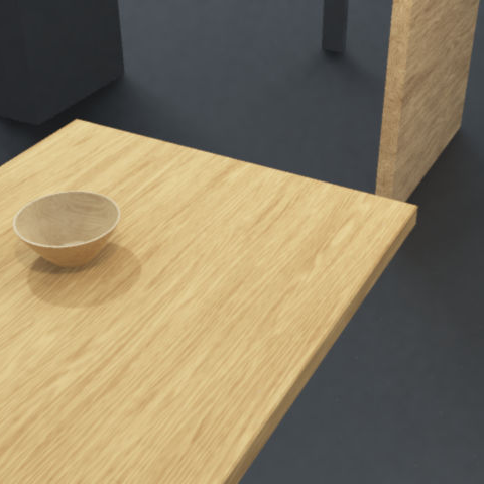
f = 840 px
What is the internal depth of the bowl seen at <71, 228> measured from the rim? 4.9 cm
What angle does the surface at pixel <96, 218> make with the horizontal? 55 degrees
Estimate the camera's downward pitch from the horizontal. 34 degrees
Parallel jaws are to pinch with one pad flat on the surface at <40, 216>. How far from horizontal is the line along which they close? 32 degrees
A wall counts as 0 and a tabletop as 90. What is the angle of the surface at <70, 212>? 34 degrees
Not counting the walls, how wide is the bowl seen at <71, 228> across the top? 11.5 cm
